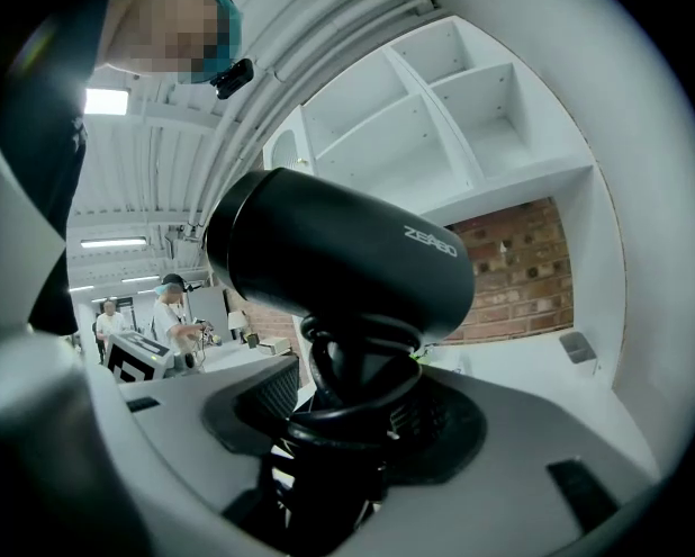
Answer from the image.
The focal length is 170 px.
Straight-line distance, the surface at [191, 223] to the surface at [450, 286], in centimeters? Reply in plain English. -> The Euclidean distance from the surface at [191, 223] to the surface at [450, 286] measures 308.8 cm.
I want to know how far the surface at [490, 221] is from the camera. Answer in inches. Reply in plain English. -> In camera coordinates, the surface at [490, 221] has a depth of 19.0 in.
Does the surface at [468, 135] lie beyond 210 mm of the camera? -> Yes.
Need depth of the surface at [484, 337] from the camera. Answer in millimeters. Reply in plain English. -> From the lens, the surface at [484, 337] is about 534 mm away.
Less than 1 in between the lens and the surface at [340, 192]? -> No.
